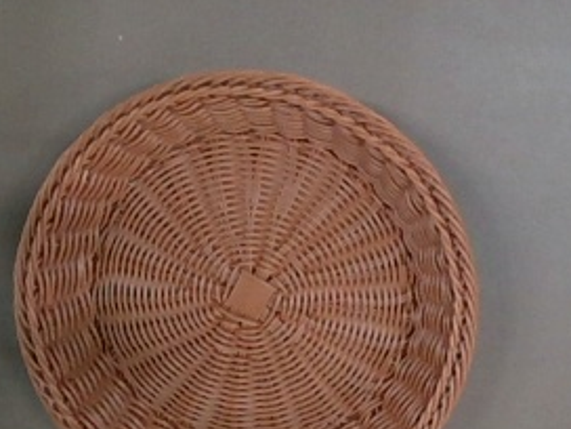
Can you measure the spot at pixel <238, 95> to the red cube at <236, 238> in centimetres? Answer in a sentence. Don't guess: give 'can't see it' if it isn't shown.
can't see it
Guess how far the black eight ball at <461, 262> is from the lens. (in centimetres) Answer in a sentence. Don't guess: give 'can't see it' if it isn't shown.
can't see it
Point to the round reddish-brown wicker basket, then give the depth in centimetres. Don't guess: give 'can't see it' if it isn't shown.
<246, 297>, 55.5 cm
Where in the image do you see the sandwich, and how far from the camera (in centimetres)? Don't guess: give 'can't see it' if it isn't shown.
can't see it
